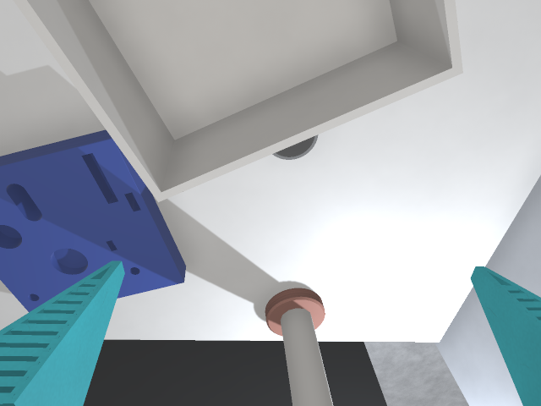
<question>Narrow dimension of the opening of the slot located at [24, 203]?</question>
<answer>2 cm</answer>
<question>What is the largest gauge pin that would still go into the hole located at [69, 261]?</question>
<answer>4 cm</answer>
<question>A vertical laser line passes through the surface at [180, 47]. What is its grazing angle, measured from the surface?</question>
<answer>90°</answer>
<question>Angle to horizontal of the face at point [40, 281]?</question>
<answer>0°</answer>
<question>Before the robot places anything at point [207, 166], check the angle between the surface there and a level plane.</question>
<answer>90°</answer>
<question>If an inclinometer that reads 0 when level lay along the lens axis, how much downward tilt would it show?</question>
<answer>56°</answer>
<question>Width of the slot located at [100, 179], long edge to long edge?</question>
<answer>1 cm</answer>
